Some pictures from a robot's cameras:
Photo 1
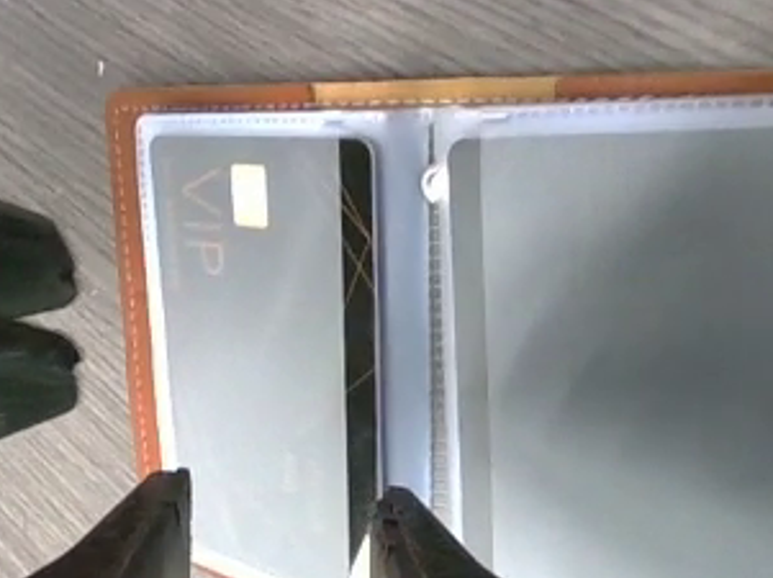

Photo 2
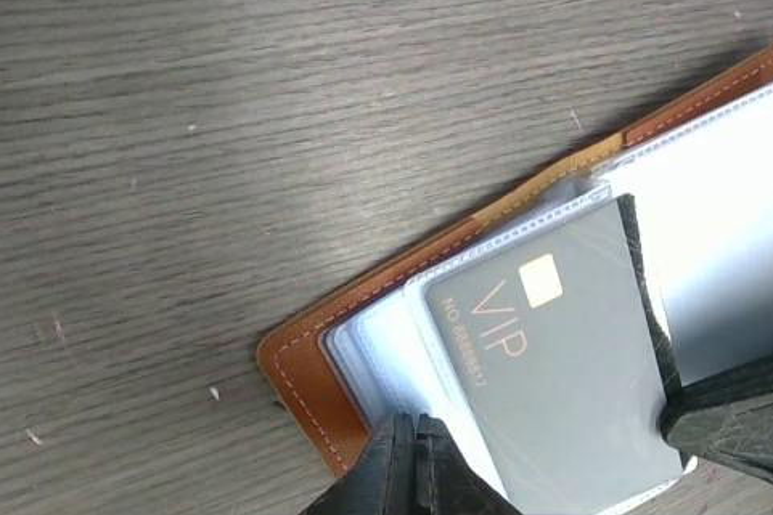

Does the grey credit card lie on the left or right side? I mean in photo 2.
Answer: Right
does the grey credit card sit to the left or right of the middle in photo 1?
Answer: Left
